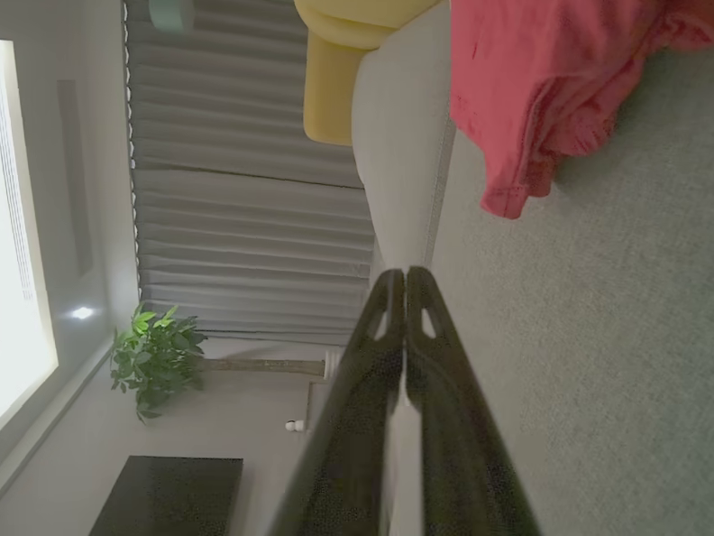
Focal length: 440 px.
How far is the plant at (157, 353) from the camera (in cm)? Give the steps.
Real span ≈ 75.8 cm
Edge pixels: (154, 417), (159, 317)
Span in the image = √((159 − 154)² + (417 − 317)²) = 100 px
Distance = focal length × real span ÷ span in the image = 440 × 75.8 ÷ 100 = 333.5 cm
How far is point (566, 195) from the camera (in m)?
0.216
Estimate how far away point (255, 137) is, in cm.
370.9
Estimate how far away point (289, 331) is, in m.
4.325
